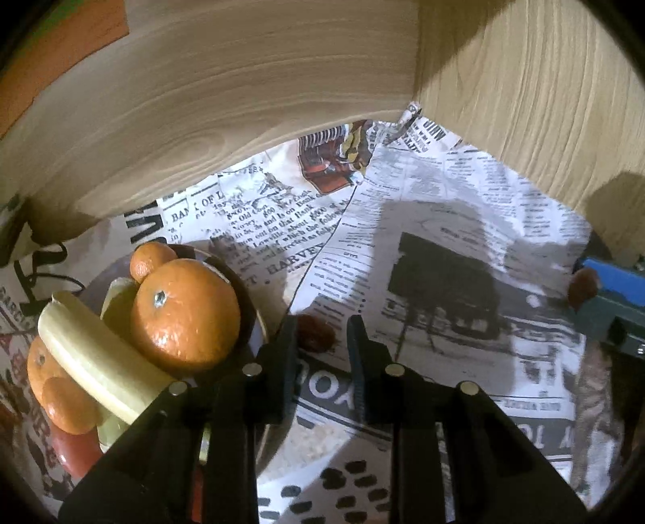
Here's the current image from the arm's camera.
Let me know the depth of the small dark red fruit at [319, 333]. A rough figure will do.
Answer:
14cm.
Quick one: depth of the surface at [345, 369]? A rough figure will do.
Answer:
13cm.
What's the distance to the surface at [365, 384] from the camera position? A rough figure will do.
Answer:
7cm.
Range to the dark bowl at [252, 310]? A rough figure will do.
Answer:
13cm.
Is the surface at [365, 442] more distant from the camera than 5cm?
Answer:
Yes.
